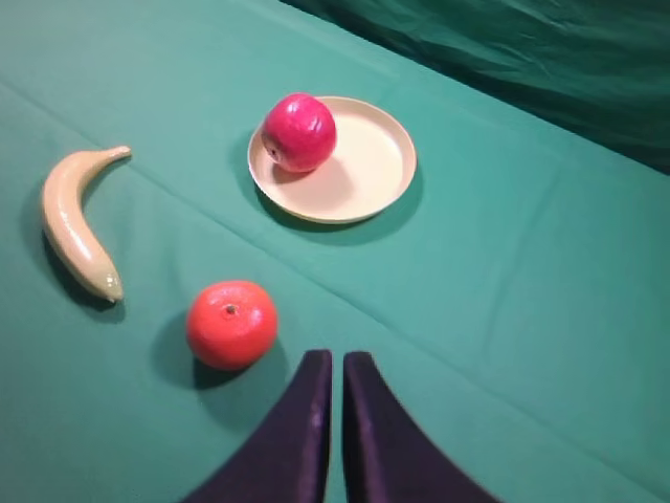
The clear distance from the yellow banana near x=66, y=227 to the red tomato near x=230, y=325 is 0.079 m.
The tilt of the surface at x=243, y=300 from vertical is 75 degrees.
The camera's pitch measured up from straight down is 33 degrees.
